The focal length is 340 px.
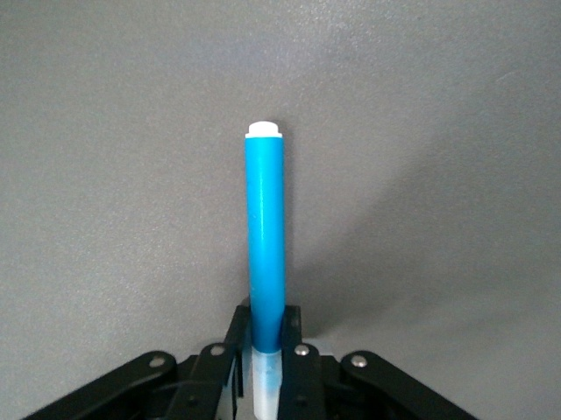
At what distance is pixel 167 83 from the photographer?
144 millimetres

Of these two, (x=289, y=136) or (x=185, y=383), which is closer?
(x=185, y=383)

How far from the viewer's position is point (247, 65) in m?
0.141

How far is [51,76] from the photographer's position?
145 millimetres

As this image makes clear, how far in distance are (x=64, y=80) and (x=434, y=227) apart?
0.567 feet

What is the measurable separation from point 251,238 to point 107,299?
0.078 metres

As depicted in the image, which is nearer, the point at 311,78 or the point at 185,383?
the point at 185,383

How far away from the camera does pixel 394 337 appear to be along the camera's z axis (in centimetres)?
15.5

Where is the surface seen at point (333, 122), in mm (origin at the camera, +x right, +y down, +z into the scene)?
(21, -37, 143)

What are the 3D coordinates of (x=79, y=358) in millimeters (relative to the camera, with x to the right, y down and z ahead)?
(-99, 72, 163)

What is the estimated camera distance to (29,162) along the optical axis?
0.495 ft

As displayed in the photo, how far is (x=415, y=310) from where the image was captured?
153mm

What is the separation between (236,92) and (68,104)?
74mm

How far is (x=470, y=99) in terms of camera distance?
14.0 cm

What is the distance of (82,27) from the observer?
14.2cm
